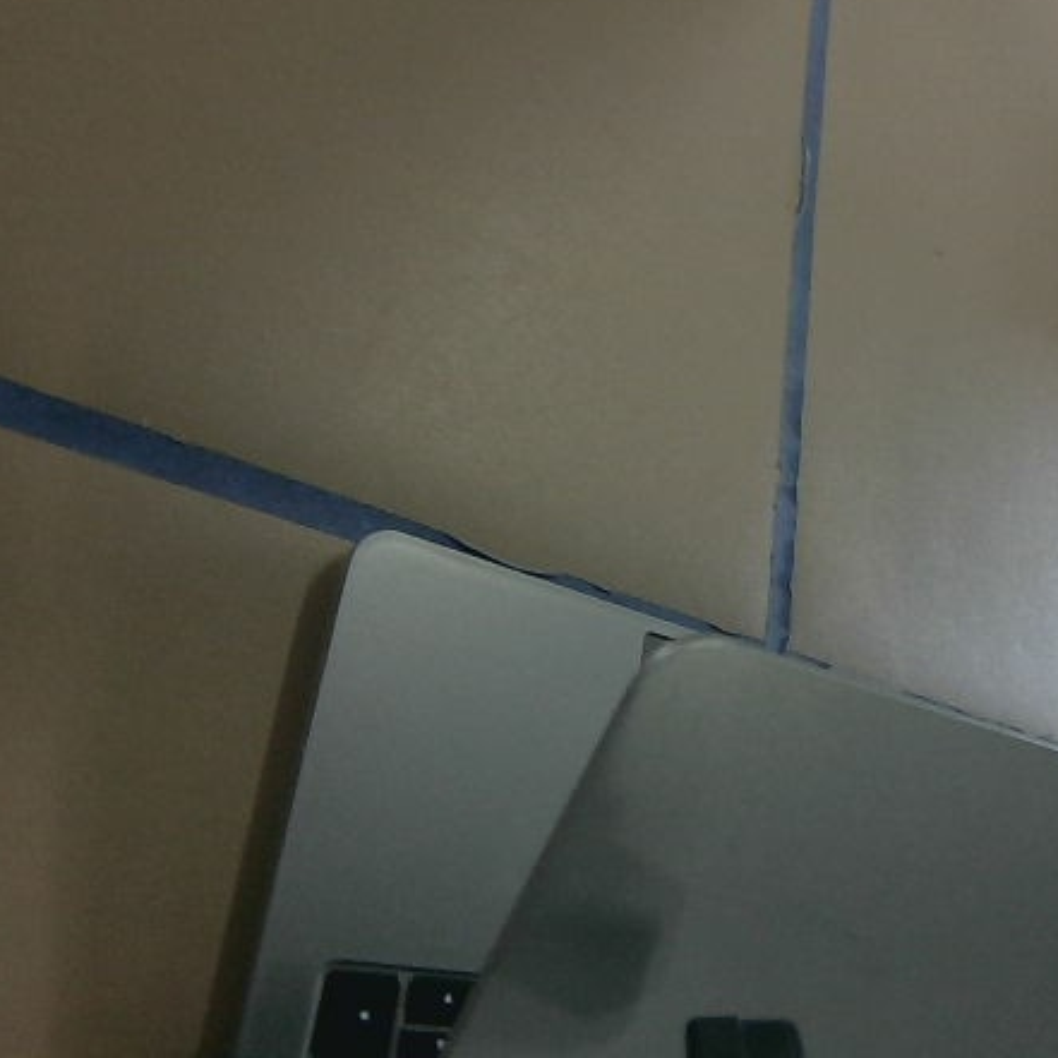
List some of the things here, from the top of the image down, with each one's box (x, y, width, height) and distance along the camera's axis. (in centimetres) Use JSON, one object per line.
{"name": "silver laptop", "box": [238, 533, 443, 525], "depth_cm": 26.2}
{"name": "black keyboard", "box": [309, 964, 166, 94], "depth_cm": 23.1}

